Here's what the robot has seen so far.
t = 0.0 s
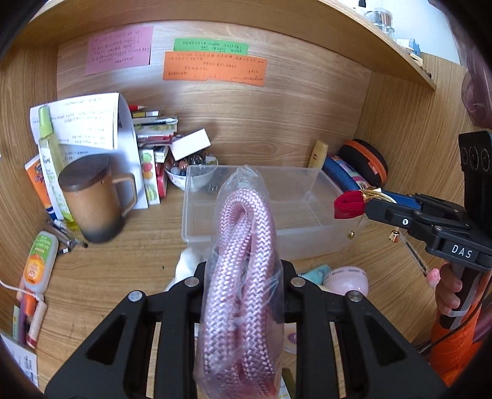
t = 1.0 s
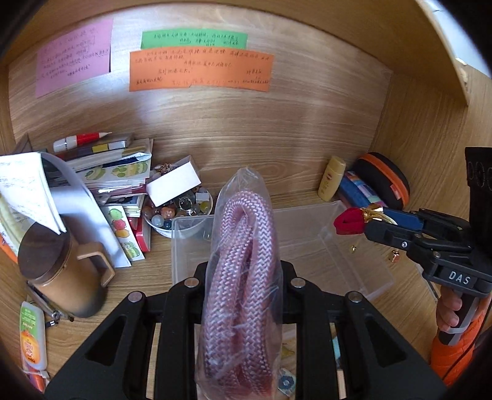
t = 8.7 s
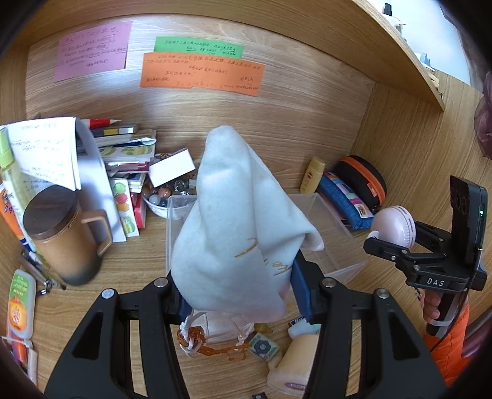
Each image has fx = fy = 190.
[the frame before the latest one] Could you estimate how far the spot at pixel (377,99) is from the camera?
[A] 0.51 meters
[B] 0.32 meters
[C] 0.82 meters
B
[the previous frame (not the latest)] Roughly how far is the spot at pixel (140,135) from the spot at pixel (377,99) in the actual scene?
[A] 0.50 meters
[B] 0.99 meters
A
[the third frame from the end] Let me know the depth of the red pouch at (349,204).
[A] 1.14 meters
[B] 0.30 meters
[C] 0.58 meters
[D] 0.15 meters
D
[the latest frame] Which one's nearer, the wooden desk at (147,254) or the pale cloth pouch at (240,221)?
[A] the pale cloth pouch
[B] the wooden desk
A
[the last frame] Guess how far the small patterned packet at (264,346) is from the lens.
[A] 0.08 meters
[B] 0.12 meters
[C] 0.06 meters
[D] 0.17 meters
D
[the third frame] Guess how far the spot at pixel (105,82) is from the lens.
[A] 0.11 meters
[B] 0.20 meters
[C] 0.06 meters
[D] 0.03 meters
B
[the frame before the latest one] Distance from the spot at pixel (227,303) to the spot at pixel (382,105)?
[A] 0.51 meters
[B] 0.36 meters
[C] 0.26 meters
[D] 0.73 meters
A
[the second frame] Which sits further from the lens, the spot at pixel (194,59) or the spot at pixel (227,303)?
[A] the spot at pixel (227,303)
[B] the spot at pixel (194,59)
B
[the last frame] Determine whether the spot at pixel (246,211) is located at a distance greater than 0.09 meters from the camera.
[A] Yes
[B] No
B
